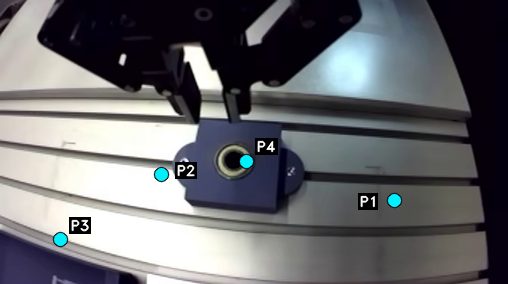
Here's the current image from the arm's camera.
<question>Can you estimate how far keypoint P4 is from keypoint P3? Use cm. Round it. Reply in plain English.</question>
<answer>Roughly 21 cm in a straight line.</answer>
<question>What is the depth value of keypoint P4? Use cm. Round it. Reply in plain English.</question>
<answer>Somewhere near 24 cm.</answer>
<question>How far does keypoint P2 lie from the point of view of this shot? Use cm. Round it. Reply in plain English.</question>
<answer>That's 26 cm.</answer>
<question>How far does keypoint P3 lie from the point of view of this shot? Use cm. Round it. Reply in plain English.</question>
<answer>It's about 23 cm away.</answer>
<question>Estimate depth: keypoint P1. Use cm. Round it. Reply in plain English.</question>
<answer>About 25 cm from the camera.</answer>
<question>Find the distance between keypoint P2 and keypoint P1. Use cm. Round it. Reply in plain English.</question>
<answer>22 cm</answer>
